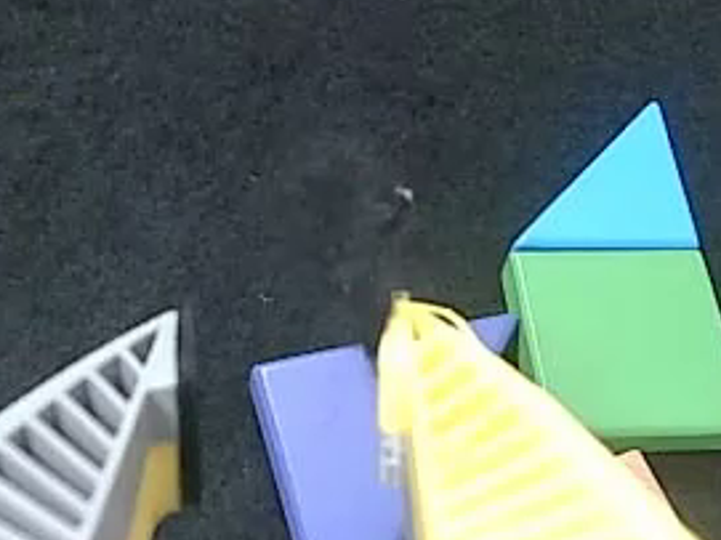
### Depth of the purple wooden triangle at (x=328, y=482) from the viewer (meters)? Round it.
approx. 0.19 m

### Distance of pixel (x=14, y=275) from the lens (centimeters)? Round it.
approx. 20 cm

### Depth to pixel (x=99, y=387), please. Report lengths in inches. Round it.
approx. 5 in

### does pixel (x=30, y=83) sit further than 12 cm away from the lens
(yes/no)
yes

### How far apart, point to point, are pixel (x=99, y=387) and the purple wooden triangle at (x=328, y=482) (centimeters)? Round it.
approx. 7 cm

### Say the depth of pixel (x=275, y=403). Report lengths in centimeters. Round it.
approx. 19 cm

